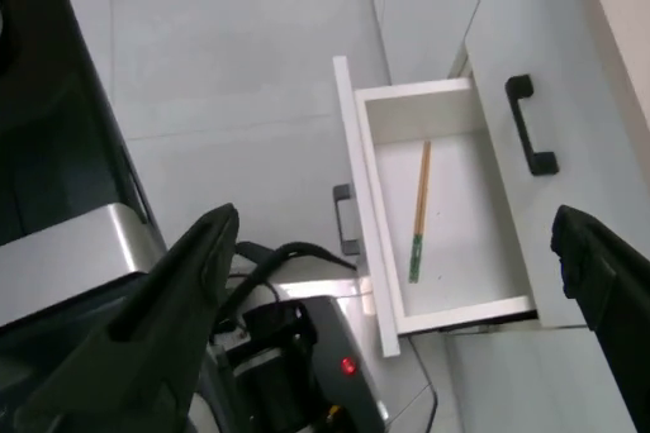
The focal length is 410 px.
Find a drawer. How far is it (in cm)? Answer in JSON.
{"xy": [470, 289], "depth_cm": 61.9}
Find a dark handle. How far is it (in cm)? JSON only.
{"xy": [541, 160], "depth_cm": 36.8}
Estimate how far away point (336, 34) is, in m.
1.125
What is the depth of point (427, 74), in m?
0.704
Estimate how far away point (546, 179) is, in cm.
38.5
